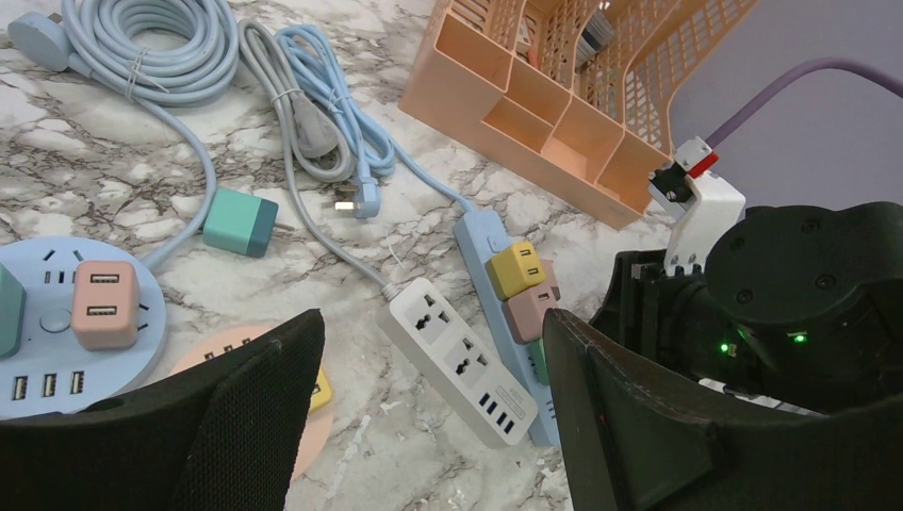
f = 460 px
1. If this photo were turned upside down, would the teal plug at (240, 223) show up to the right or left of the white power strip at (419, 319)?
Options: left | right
right
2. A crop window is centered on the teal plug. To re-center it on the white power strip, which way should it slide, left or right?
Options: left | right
right
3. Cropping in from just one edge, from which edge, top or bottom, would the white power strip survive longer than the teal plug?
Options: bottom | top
top
